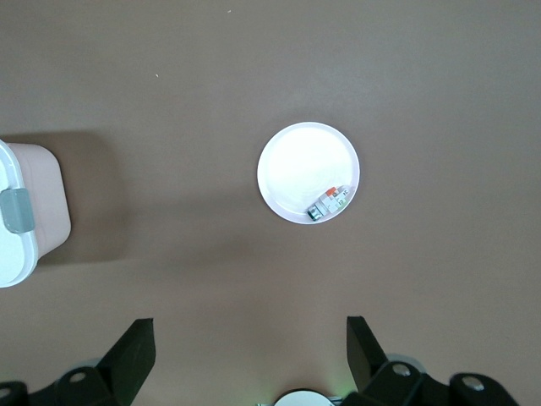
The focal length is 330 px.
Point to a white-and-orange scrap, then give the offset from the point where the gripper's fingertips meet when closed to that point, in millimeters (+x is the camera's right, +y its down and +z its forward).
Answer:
(330,203), offset (113, -61, 418)

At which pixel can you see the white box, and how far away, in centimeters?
[25,211], 48.1 centimeters

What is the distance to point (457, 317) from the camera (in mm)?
658

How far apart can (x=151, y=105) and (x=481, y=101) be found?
0.59 meters

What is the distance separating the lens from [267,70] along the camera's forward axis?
0.57 metres

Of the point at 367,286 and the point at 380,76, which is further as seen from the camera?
the point at 367,286

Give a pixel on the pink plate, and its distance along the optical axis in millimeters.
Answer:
[296,161], 600 millimeters

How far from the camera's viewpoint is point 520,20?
544 millimetres

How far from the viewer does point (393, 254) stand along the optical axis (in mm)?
634

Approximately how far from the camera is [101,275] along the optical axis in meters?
0.66

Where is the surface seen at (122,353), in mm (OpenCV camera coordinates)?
(-54, 54, 118)

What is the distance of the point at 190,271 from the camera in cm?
65.2

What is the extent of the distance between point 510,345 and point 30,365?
1.02 metres

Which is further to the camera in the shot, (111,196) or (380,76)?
(111,196)

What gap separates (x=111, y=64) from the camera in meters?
0.58

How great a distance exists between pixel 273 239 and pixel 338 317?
212 millimetres

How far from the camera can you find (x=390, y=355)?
677 millimetres

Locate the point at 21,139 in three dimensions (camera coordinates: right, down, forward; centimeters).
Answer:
(-47.0, -12.2, 60.7)

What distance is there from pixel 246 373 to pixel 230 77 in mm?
599

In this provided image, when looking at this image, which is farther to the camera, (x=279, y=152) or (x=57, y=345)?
(x=57, y=345)
